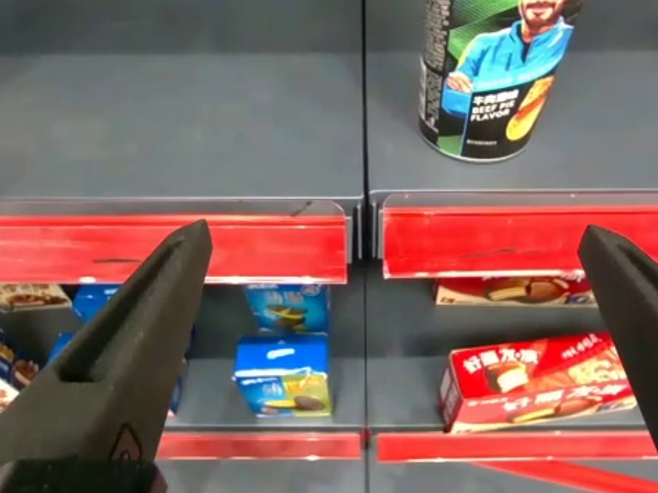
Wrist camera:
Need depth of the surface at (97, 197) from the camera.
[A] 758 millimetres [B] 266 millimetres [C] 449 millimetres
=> B
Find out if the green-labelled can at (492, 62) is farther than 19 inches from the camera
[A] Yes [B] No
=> B
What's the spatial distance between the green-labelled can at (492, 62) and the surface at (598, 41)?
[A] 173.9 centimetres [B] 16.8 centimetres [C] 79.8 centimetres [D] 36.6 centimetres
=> B
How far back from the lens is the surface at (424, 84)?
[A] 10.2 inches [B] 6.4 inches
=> A
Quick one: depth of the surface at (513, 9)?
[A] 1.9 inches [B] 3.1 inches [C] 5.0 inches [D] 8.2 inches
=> D
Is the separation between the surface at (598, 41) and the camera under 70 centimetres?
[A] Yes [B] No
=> A
